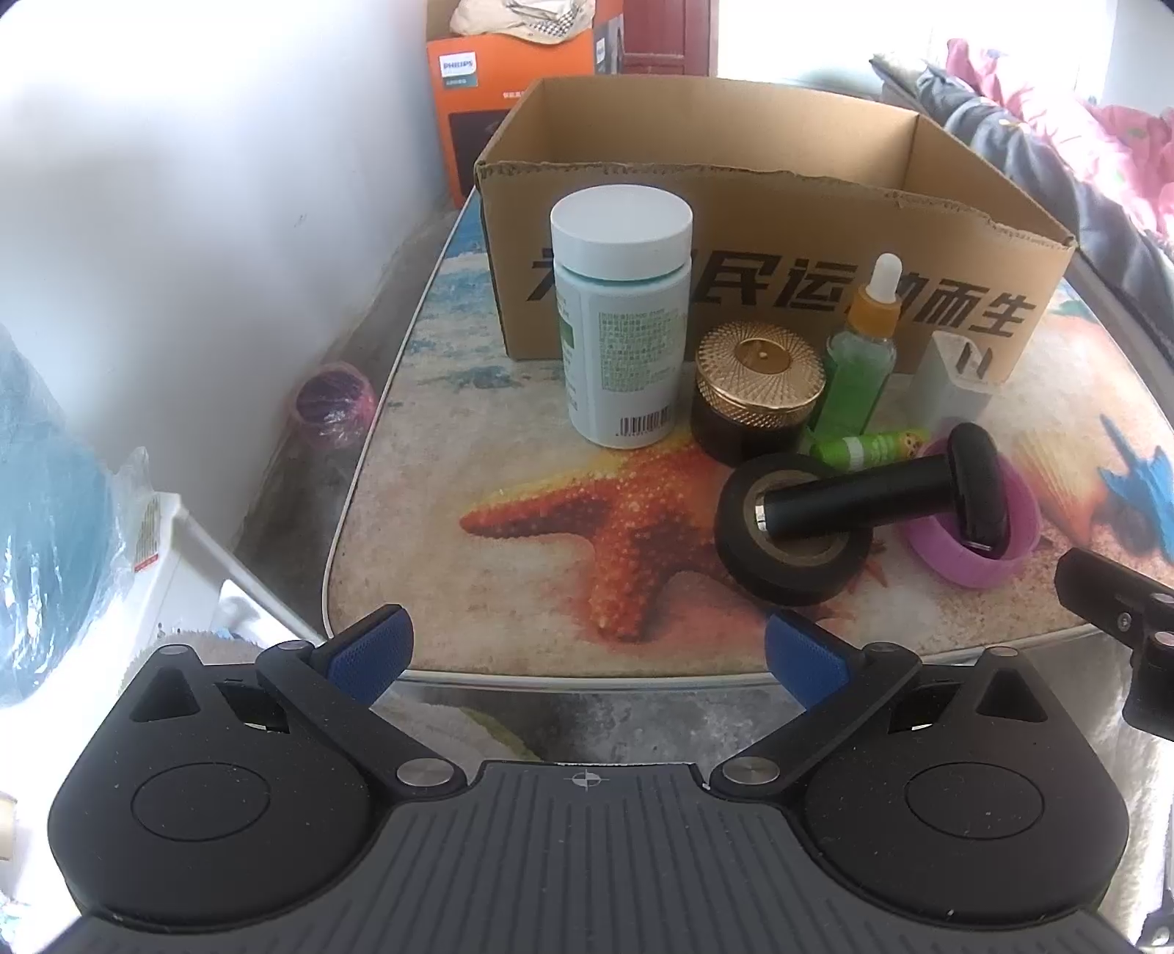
> Imagine a barrier running down the left edge of the frame. Which would be nearer to it sideways, the white pill bottle near column 621, row 243 or the black tape roll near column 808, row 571?
the white pill bottle
> To blur out the black tape roll for privacy, which half of the image can stay sharp, left or right?
left
> Cropping away the lower part of the picture bit by bit, which of the black tape roll or the white pill bottle near column 621, row 243 is the last to remain?
the white pill bottle
